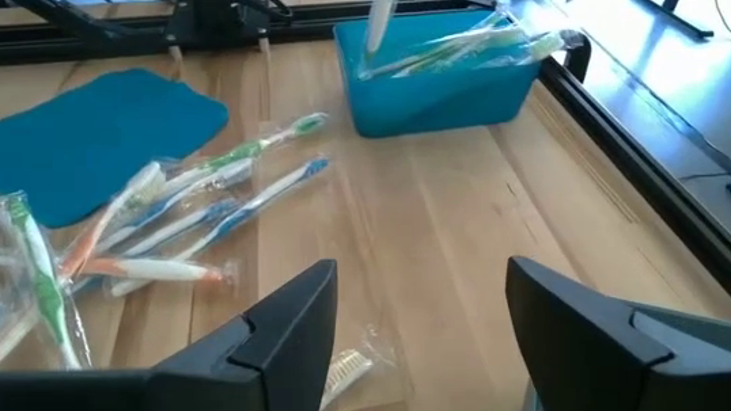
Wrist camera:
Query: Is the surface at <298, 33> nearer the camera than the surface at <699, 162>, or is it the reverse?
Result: The surface at <298, 33> is nearer.
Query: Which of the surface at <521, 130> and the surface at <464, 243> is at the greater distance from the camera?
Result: The farther one is the surface at <521, 130>.
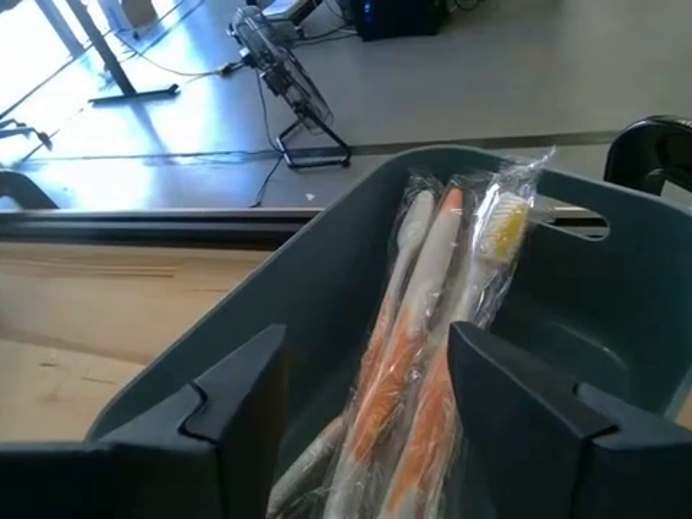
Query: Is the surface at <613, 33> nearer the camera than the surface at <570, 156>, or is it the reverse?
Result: The surface at <570, 156> is nearer.
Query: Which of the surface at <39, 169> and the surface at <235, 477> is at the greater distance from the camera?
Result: The farther one is the surface at <39, 169>.
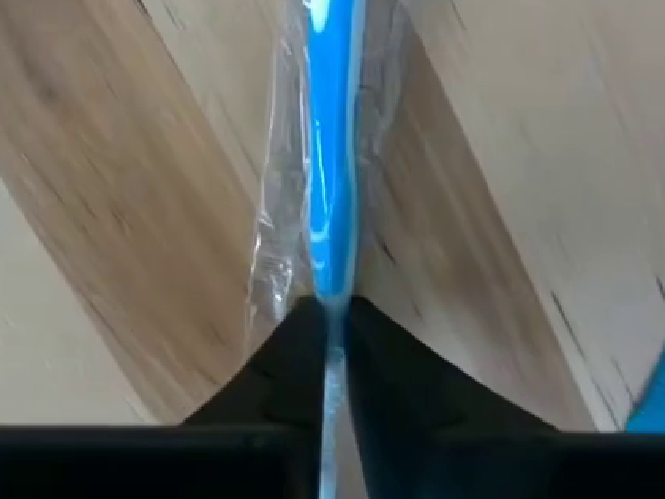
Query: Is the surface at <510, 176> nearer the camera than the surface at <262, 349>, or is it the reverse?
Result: The surface at <262, 349> is nearer.
